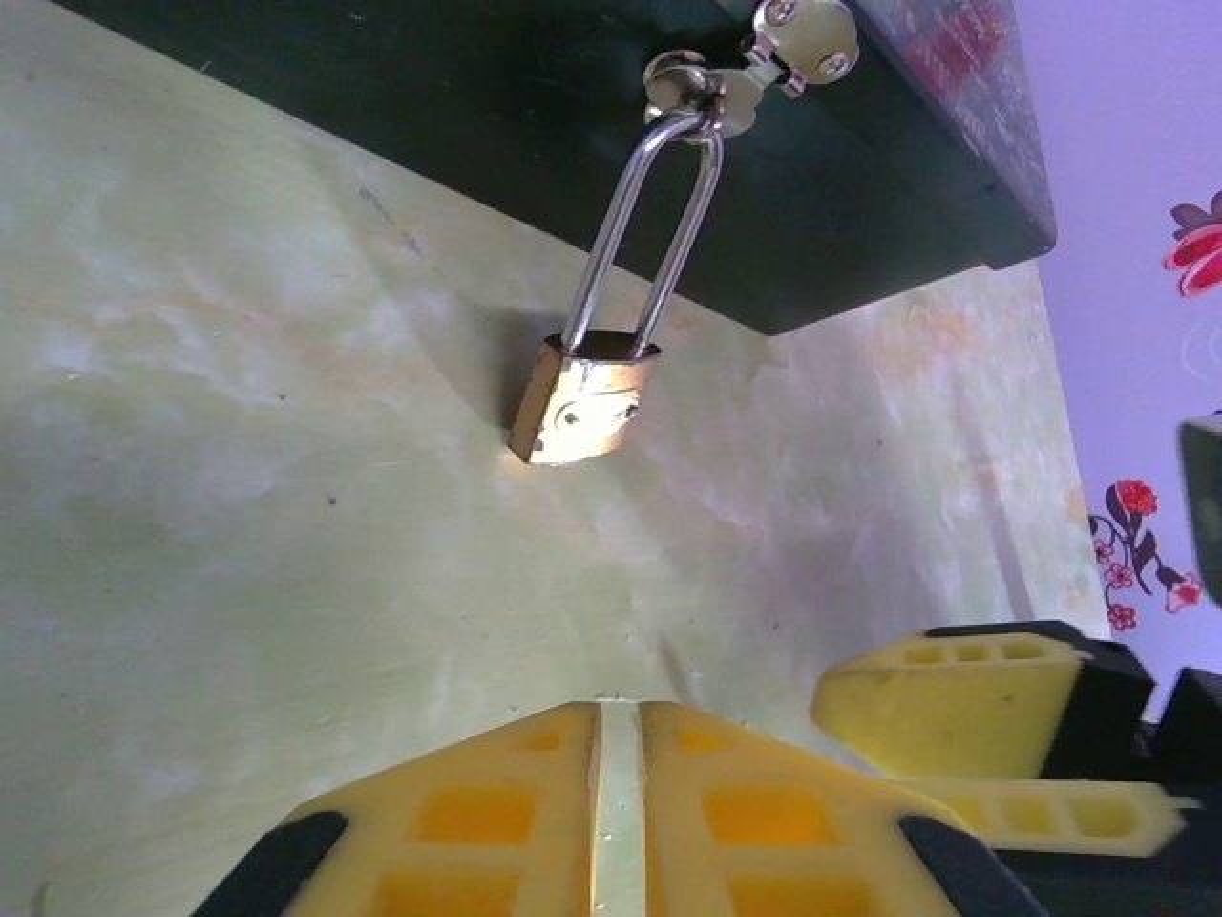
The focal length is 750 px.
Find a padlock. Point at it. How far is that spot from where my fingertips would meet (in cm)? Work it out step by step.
Where the fingertips would meet: pixel (619, 692), depth ≈ 9.5 cm
Padlock: pixel (579, 405), depth ≈ 15.1 cm
Forward = object depth - fingertip depth = 15.1 - 9.5 = 5.6 cm
Right of the fingertips ≈ -0.7 cm
Down from the fingertips ≈ -4.0 cm
Straight-line distance = √(forward² + right² + down²) = √(5.6² + (-0.7)² + (-4.0)²) = 6.9 cm
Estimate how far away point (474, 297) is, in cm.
16.1
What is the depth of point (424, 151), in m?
0.149
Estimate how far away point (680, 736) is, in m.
0.079
